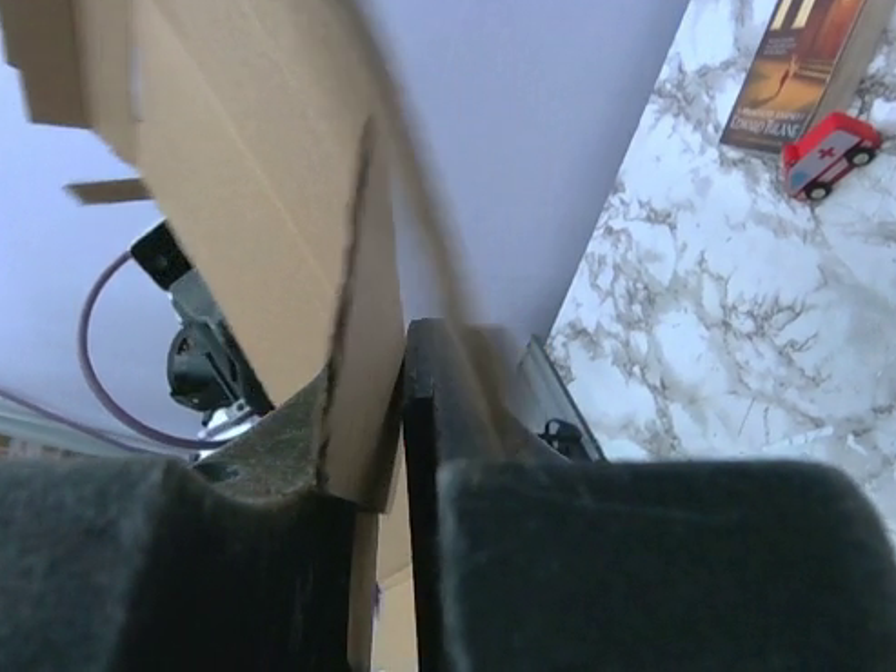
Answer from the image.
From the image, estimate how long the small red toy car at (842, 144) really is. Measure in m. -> 0.065 m.
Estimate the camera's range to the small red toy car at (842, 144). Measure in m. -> 0.469 m.
